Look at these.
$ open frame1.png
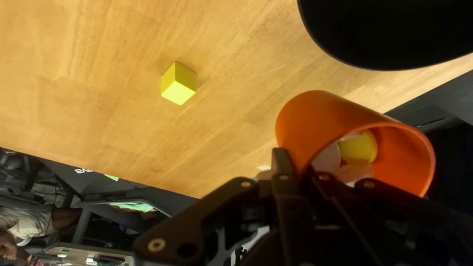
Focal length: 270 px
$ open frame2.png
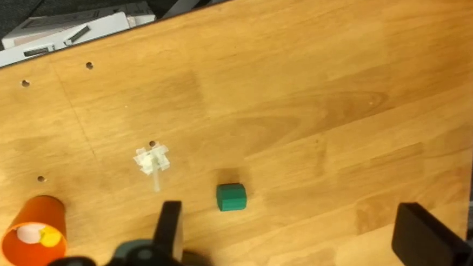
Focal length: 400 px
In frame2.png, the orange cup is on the left.
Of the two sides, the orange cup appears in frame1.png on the right.
